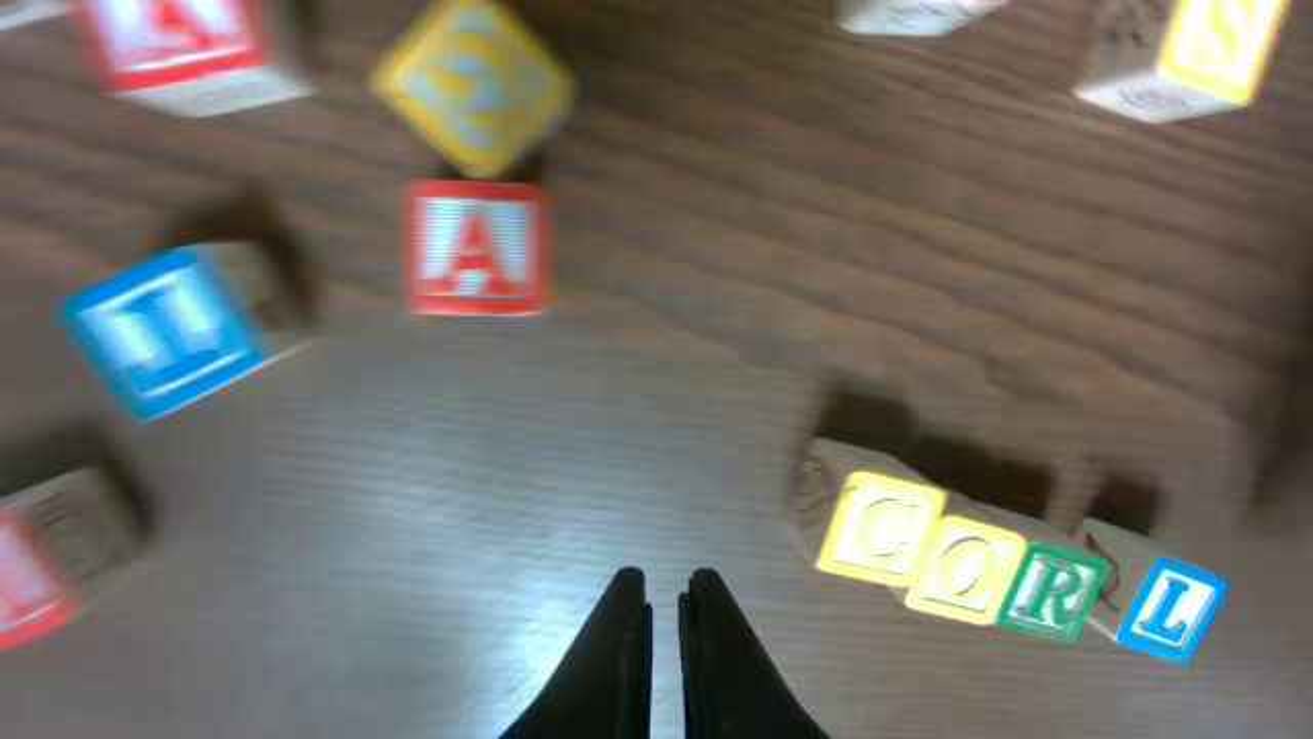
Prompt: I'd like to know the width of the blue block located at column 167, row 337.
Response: 1.3 inches

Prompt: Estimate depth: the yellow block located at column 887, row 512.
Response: 7.2 inches

